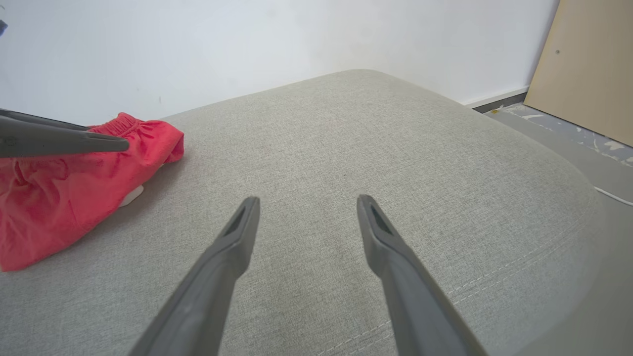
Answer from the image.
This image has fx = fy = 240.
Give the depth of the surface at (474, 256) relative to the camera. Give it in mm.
Roughly 182 millimeters.
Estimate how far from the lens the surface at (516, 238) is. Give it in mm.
Roughly 188 millimeters.
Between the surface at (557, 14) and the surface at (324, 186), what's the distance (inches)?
Roughly 41.8 inches.
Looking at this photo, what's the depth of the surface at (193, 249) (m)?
Roughly 0.201 meters.
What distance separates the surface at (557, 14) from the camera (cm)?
Roughly 70.4 centimeters.
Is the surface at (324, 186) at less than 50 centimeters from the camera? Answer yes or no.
Yes.
